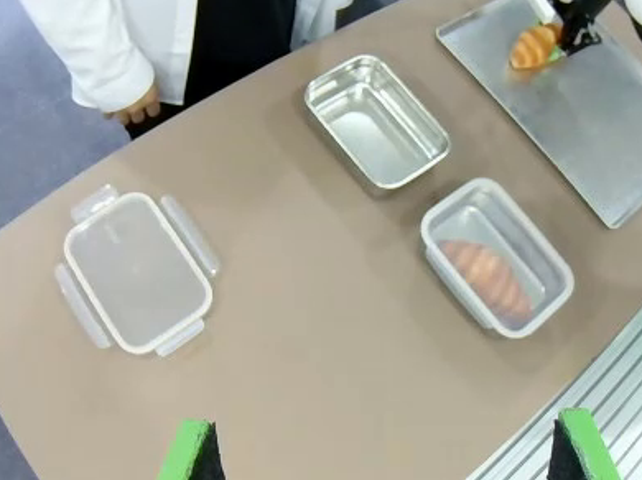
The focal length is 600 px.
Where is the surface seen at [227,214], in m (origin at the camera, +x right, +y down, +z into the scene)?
(-0.118, -0.032, 0.747)

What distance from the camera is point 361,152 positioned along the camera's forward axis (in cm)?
79.5

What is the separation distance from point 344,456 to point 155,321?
27.2cm

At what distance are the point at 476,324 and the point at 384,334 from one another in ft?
0.40

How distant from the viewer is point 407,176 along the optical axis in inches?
31.01

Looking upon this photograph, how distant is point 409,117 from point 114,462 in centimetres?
57.9

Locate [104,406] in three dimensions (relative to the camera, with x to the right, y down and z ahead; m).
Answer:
(-0.257, 0.191, 0.650)

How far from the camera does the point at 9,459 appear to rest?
4.612 ft

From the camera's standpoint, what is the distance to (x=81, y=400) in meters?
0.65

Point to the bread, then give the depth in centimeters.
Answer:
[534,46], 85.0 centimeters

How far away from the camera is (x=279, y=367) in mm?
686

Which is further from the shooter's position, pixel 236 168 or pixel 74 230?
pixel 236 168

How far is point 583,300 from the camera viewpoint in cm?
75.3

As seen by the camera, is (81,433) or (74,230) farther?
(74,230)

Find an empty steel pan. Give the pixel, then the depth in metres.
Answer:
[374,124], 0.812 metres

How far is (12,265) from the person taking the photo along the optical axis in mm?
696

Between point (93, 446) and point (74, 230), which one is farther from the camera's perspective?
point (74, 230)

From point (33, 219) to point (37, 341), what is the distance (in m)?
0.16

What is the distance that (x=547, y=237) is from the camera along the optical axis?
2.566 ft

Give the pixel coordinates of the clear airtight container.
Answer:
[560, 293]
